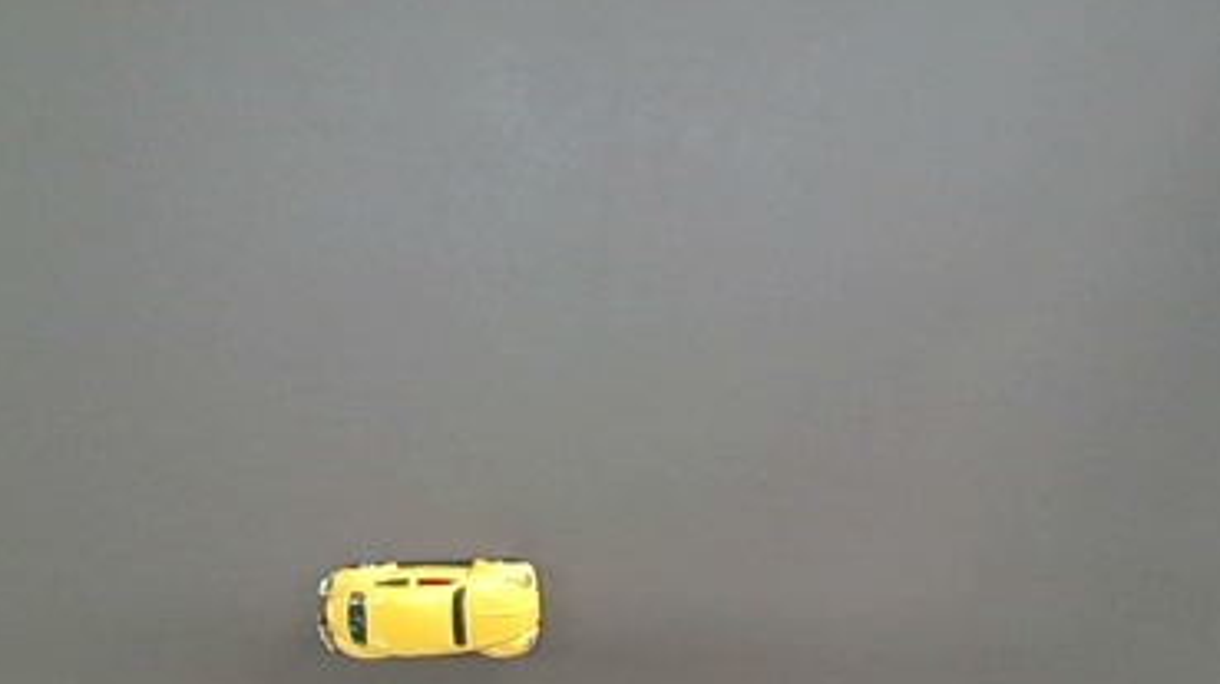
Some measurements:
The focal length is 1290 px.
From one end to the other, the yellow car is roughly eleven centimetres.
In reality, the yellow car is four centimetres wide.
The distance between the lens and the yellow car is sixty-two centimetres.
